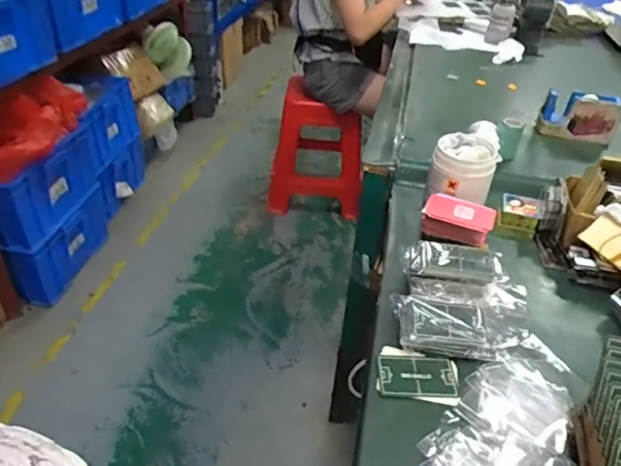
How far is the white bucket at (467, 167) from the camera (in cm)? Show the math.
Edge pixels: (479, 120), (479, 204)
Real size ≈ 13.2 cm
Size in the image = 204 - 120 = 84 px
Focal length ≈ 510 px
Depth = focal length * real size / size in the image = 510 * 13.2 / 84 = 80.1 cm
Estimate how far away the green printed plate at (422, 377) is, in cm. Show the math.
Edge pixels: (377, 378), (458, 379)
Real size ≈ 8.8 cm
Size in the image = sqrt((458 - 377)^2 + (379 - 378)^2) = 81 px
Depth = focal length * real size / size in the image = 510 * 8.8 / 81 = 55.4 cm
